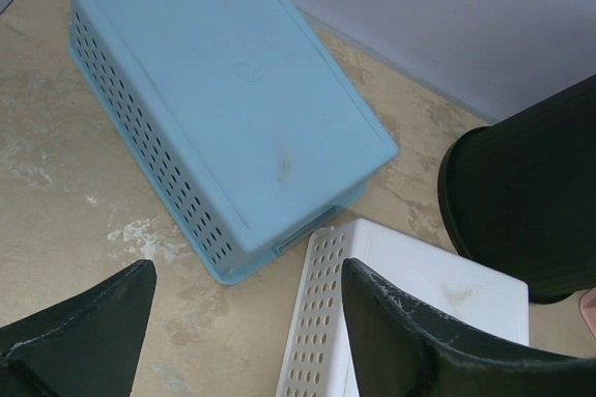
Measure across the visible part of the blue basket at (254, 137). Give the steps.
Real span: about 20.8 cm
Edge pixels: (132, 151), (309, 27)
Span in pixels = sqrt((309 - 132)^2 + (151 - 27)^2) = 216 px
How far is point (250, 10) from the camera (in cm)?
37.5
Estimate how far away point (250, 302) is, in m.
0.373
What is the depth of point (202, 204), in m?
0.317
